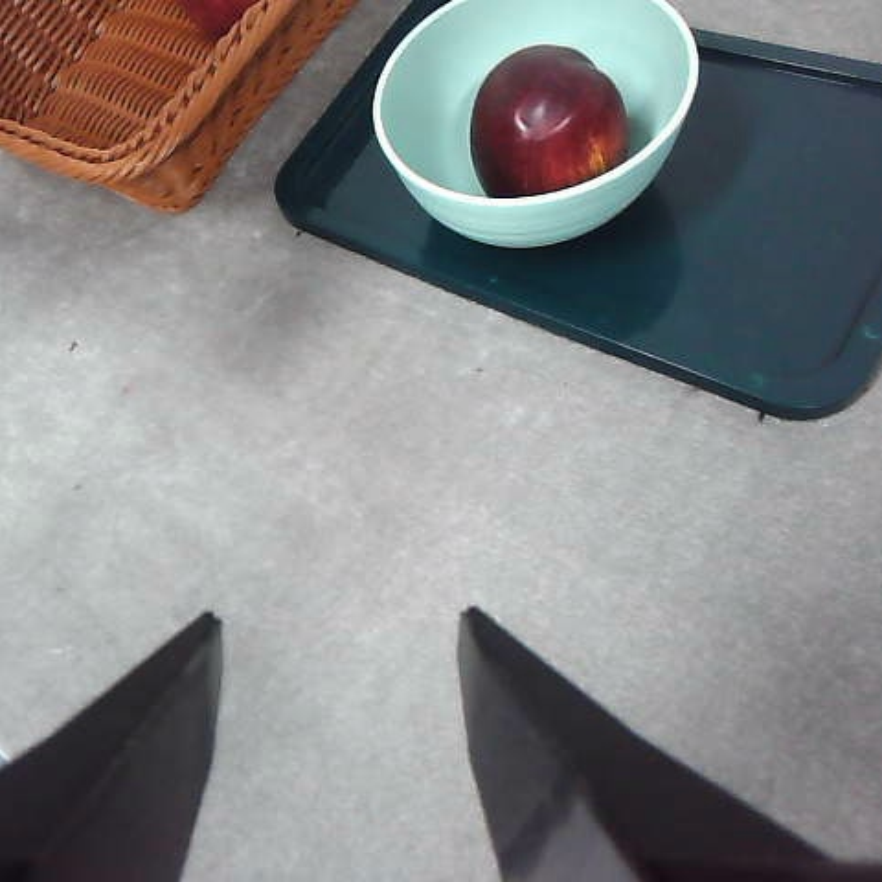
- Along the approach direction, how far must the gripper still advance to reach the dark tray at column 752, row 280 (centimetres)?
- Still 21.2 centimetres.
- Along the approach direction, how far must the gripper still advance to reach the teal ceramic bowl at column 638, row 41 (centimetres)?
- Still 26.1 centimetres.
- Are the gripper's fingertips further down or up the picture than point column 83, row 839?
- In the picture, the gripper's fingertips appear further up.
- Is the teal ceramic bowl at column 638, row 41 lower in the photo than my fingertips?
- No.
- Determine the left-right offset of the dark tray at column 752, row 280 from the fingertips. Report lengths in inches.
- For the dark tray at column 752, row 280: 6.2 inches right.
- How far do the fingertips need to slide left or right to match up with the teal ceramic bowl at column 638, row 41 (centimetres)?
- Looks like 12.0 centimetres right.
